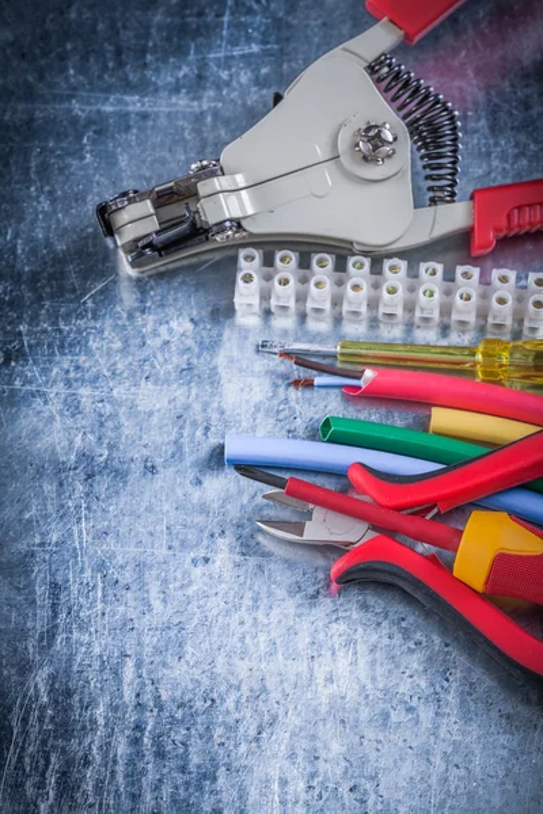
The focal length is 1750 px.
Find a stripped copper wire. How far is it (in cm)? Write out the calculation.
Location: (321, 366)
Edges: (277, 354), (361, 375)
Apparent span = √((361 - 277)² + (375 - 354)²) = 87 px
Actual span ≈ 2.1 cm
Depth = focal length · actual span / apparent span = 1750 · 2.1 / 87 = 42.2 cm
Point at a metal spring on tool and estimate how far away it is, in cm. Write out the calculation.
Location: (424, 125)
Edges: (388, 54), (455, 198)
Apparent span = √((455 - 388)² + (198 - 54)²) = 159 px
Actual span ≈ 4.0 cm
Depth = focal length · actual span / apparent span = 1750 · 4.0 / 159 = 44.0 cm
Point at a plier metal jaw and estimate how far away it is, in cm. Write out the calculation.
Location: (315, 525)
Edges: (258, 520), (373, 536)
Apparent span = √((373 - 258)² + (536 - 520)²) = 116 px
Actual span ≈ 2.7 cm
Depth = focal length · actual span / apparent span = 1750 · 2.7 / 116 = 40.7 cm
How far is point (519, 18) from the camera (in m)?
0.477
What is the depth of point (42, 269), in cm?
44.9
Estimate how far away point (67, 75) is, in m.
0.474
